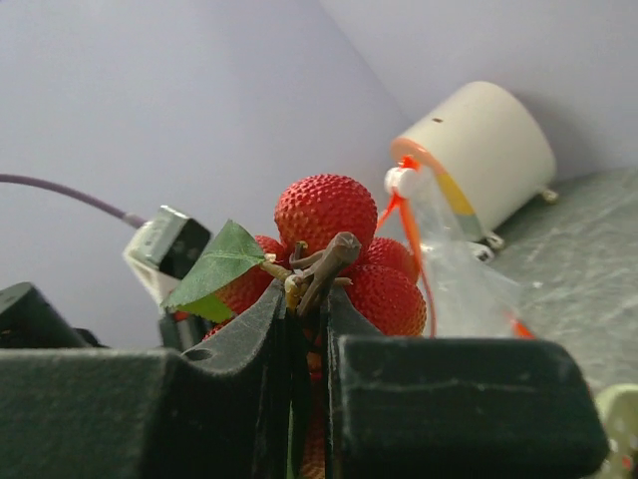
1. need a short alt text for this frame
Gripper holding red fruit by the stem
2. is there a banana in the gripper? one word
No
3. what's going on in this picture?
A dark two-fingered gripper is holding a bunch of bumpy red fruit by its stem, with a cream-coloured cylinder and a clear plastic item in the background.
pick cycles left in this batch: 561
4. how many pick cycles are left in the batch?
There are 561 pick cycles left in the batch.
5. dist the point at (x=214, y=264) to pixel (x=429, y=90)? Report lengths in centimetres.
The distance is about 77.7 cm.
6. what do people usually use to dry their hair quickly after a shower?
A hair dryer
